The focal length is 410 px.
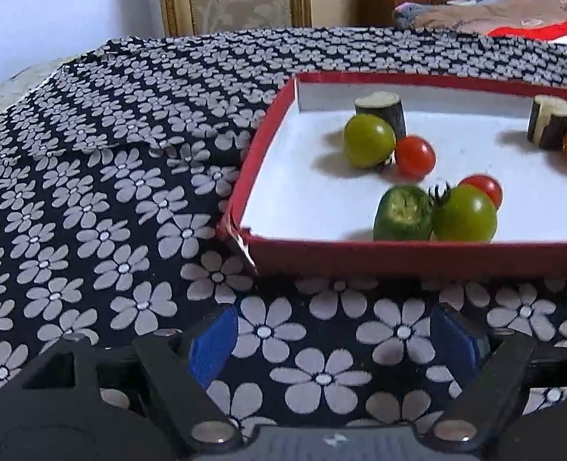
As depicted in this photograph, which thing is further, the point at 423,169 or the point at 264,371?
the point at 423,169

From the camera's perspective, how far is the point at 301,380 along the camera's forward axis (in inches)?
6.26

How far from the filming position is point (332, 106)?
1.075ft

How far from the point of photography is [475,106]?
309 mm

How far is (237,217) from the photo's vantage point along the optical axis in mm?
202

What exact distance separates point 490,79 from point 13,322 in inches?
14.96

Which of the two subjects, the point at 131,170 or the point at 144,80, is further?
the point at 144,80

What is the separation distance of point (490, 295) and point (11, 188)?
36.6 cm

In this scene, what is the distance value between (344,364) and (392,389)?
2.3 centimetres

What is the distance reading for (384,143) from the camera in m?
0.25

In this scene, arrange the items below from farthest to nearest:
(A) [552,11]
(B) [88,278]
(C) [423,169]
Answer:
(A) [552,11] > (C) [423,169] > (B) [88,278]

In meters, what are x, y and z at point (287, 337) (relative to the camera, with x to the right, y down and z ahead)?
(0.001, 0.047, 0.180)

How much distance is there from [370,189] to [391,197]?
0.05 metres

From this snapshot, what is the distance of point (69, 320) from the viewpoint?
0.19 metres

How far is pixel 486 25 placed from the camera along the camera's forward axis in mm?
919

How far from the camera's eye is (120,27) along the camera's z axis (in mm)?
869

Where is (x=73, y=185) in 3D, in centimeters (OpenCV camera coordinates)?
(-16.7, -3.3, 29.6)

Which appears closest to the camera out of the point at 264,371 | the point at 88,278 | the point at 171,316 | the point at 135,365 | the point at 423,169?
the point at 135,365

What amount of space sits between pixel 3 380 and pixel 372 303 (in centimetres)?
18.8

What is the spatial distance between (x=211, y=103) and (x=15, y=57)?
70.2 centimetres

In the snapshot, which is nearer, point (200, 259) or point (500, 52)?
point (200, 259)

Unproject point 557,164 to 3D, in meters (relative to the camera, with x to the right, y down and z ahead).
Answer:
(0.202, -0.048, 0.255)

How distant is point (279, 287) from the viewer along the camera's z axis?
20.3 cm
